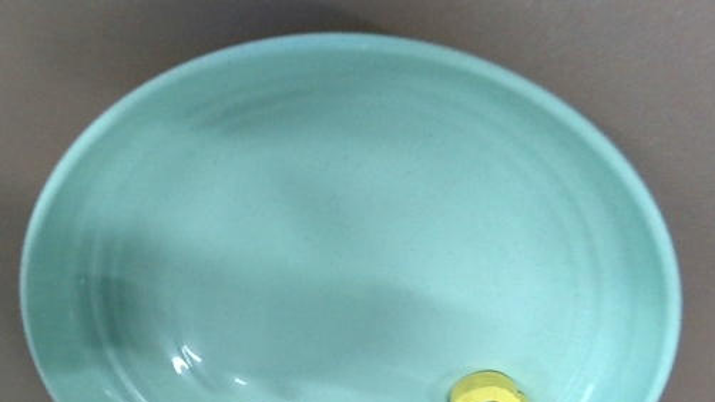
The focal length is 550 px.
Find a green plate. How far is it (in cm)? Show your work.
Pixel: (195, 161)
Edge pixels: (27, 230), (679, 340)
Size in the image = sqrt((679 - 27)^2 + (340 - 230)^2) = 661 px
True size: about 18.5 cm
Depth = focal length * true size / size in the image = 550 * 18.5 / 661 = 15.4 cm
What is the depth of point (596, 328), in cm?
17.3
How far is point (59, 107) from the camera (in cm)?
16.0
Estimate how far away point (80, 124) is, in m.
0.16
